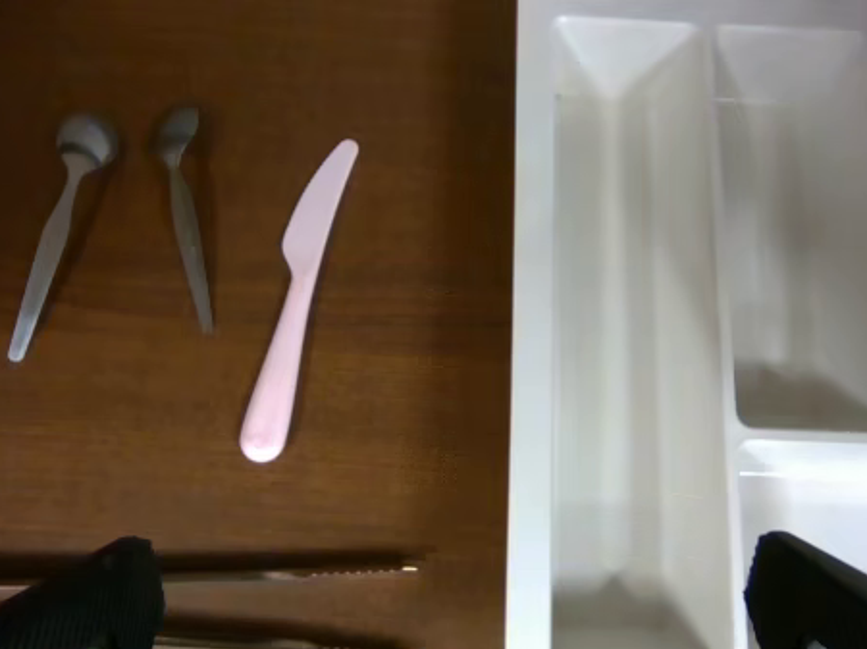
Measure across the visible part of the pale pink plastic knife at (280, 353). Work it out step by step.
True size ≈ 16.4 cm
Endpoints: (254, 461), (330, 155)
Apparent size = sqrt((330 - 254)^2 + (461 - 155)^2) = 315 px
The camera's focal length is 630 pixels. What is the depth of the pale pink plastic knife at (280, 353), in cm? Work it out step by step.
Depth = focal length * true size / apparent size = 630 * 16.4 / 315 = 32.8 cm
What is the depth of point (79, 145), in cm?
32.5
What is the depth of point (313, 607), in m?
0.286
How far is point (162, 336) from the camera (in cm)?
31.2
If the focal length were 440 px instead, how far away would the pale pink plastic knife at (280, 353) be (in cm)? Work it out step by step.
Depth = focal length * true size / apparent size = 440 * 16.4 / 315 = 22.9 cm
